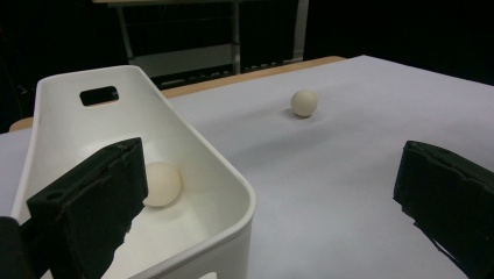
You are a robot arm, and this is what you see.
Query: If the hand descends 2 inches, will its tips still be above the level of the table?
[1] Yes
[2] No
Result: [1]
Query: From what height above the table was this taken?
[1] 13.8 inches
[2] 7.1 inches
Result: [2]
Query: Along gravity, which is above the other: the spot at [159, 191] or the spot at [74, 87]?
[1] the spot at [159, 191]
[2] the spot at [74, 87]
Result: [2]
